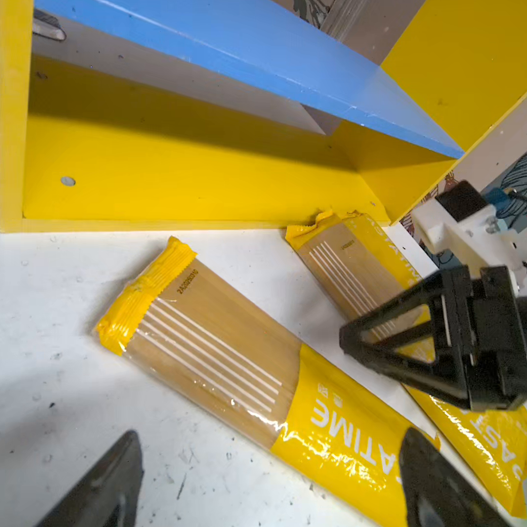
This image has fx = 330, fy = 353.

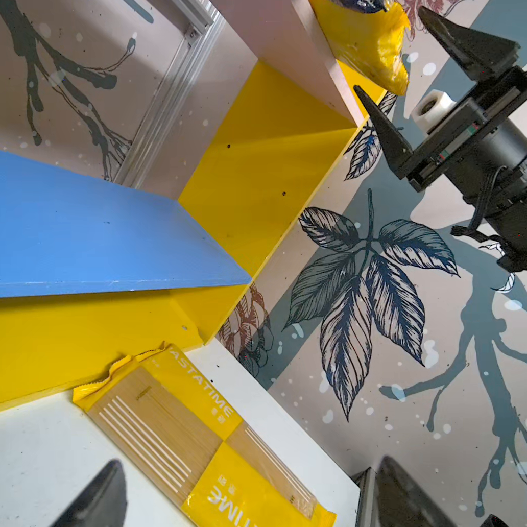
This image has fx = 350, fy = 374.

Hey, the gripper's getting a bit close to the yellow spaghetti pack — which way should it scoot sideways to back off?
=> right
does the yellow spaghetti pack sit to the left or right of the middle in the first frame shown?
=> left
